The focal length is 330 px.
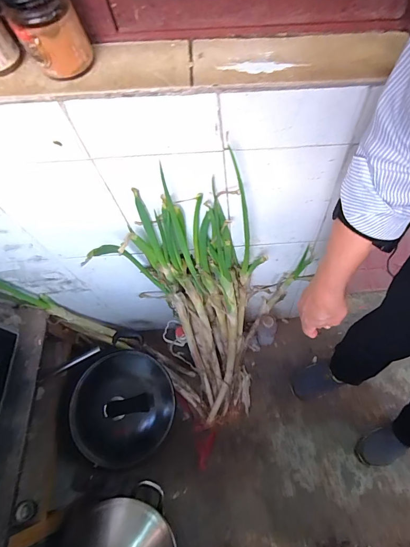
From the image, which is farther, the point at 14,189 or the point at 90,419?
the point at 90,419

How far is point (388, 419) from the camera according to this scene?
104.2 centimetres

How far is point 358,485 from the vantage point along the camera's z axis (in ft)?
3.280

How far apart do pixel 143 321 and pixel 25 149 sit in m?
0.789

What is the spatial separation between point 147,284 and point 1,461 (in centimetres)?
52.6

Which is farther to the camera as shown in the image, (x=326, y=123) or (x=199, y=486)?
(x=199, y=486)

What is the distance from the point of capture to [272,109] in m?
0.436

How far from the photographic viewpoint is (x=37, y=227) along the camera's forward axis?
69.9 cm

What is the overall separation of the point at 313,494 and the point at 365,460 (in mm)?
195

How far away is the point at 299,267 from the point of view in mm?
858

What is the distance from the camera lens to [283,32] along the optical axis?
419 millimetres

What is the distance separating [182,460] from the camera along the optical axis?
1109mm

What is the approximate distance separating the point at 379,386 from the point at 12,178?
3.872 ft

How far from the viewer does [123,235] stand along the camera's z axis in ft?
2.338

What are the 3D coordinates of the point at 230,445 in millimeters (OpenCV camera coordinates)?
(103, 551, 1102)

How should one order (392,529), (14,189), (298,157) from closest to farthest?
(298,157), (14,189), (392,529)

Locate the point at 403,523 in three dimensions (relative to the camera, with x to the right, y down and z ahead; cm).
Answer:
(60.6, 74.3, 94.3)

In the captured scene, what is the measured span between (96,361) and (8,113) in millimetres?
830

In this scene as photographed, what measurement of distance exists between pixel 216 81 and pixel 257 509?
3.758 ft

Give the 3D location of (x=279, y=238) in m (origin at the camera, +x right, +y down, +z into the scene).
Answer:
(0.181, -0.082, 0.737)

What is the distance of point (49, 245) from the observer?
2.469 ft

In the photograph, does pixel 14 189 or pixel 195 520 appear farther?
pixel 195 520

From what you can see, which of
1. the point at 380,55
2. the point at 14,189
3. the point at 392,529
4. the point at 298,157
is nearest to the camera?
the point at 380,55
